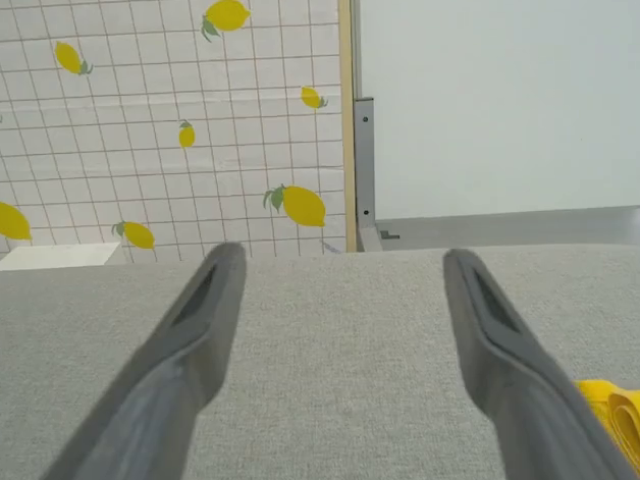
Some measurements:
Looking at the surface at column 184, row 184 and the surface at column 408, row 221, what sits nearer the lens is the surface at column 184, row 184.
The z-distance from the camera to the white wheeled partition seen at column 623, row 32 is 0.967 metres.
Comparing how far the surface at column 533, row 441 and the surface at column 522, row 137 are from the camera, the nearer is the surface at column 533, row 441.
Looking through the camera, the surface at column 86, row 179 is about 0.932 metres away.
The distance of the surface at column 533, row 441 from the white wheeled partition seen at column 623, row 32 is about 1.157 metres.
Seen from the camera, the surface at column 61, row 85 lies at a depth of 0.849 metres.
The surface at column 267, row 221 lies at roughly 0.970 metres from the camera.
